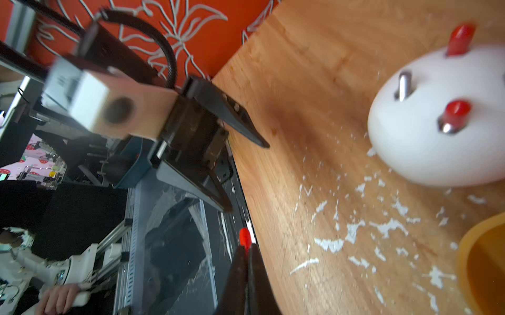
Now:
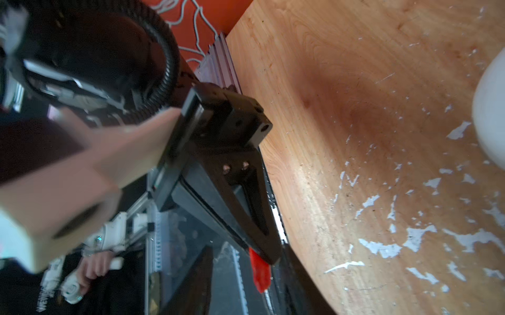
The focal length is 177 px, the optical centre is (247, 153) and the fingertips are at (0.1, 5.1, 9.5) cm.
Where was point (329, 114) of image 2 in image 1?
[291, 140]
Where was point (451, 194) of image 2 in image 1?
[372, 195]
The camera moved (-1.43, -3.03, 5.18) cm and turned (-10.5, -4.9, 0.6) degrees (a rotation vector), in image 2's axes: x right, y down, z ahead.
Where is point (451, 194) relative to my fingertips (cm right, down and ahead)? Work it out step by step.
Same point in image 1: (372, 195)
Lens distortion: small
Without the rotation = (372, 195) rotated by (10.5, 4.9, -0.6) degrees = (393, 162)
Shift in x = 393 - 451 = -58 px
Pixels from centre = 393 - 247 = 146 px
Depth = (focal length * move right - pixels from centre * move ahead) / shift = (177 * (-1.43) - 146 * 5.18) / (-58) = (-253.11 - 756.28) / (-58) = -1009.39 / (-58) = 17.4 cm
Right of the camera ≈ 20.2 cm
Down from the camera ≈ 3.8 cm
From the fingertips = (right, down, depth) - fingertips = (20.2, 3.8, 17.4) - (0.1, 5.1, 9.5) = (20.1, -1.3, 7.9) cm
Between the fingers? no
